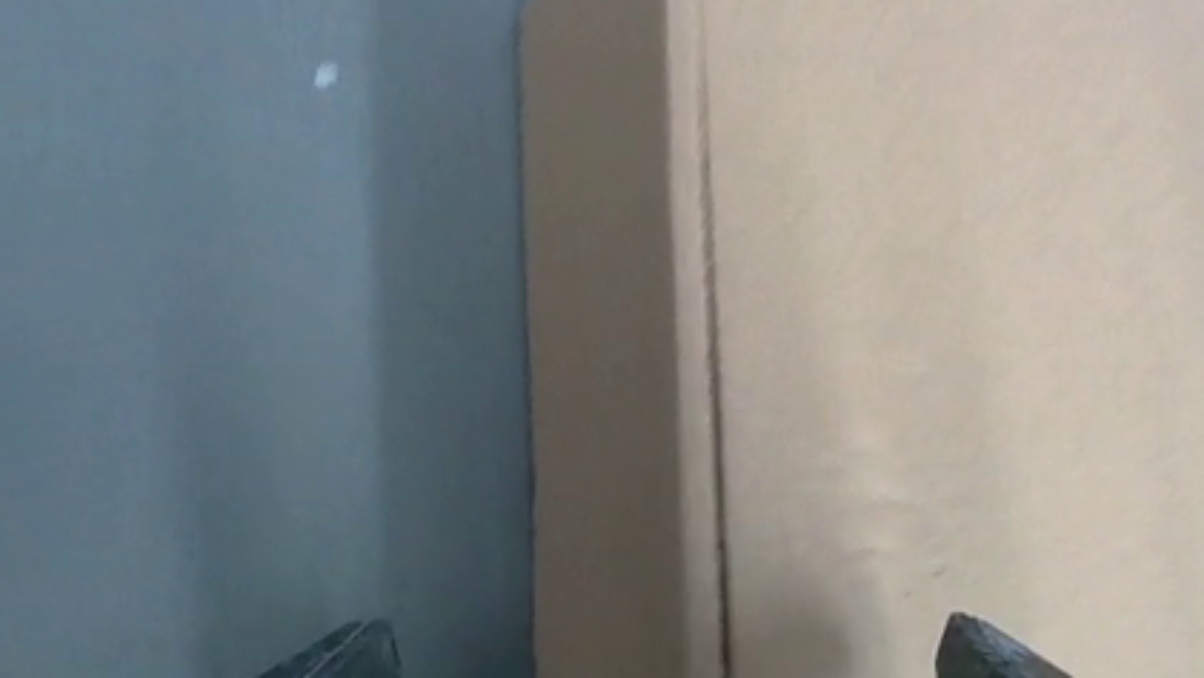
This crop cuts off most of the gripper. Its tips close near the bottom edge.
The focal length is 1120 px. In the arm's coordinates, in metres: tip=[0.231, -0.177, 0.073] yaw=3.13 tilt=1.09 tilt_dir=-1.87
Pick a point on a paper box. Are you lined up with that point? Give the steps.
Paper box: at (1030, 273)
Spot straight below the gripper: (616, 648)
Error right in the image ≈ 0.067 m
Error up in the image ≈ 0.063 m
Image right, in the arm's axes = (cos(yaw), sin(yaw)) = (cos(3.13), sin(3.13)) = (-1.000, 0.012)
Image up, in the arm's axes = (-sin(yaw), cos(yaw)) = (-0.012, -1.000)
Move = error right × image right + error up × image up = 0.067 × (-1.000, 0.012) + 0.063 × (-0.012, -1.000) = (-0.068, -0.062) m
Goal = tip + move = (0.231, -0.177) + (-0.068, -0.062) = (0.163, -0.239) m
Distance to move = √((-0.068)² + (-0.062)²) = 0.092 m
Lined up (within 0.02 m)? 0.092 ≥ 0.02, so no
